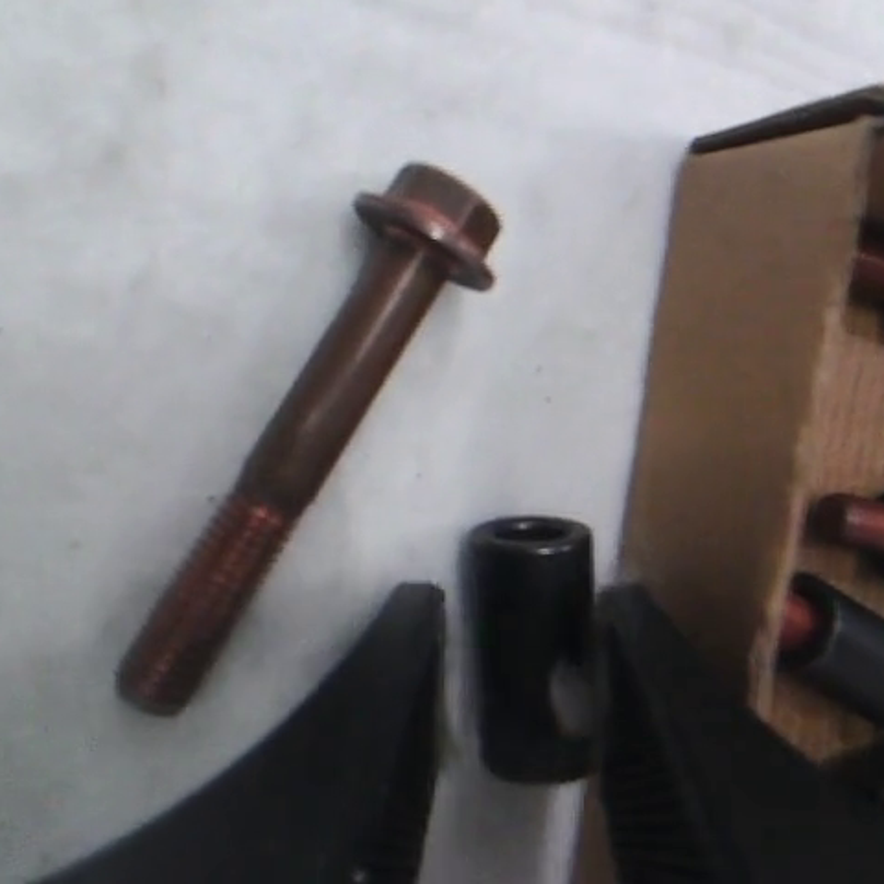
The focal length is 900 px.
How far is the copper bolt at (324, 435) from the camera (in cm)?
10.8
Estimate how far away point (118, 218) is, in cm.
10.6
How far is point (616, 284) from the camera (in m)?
0.142
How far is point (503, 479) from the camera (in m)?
0.134
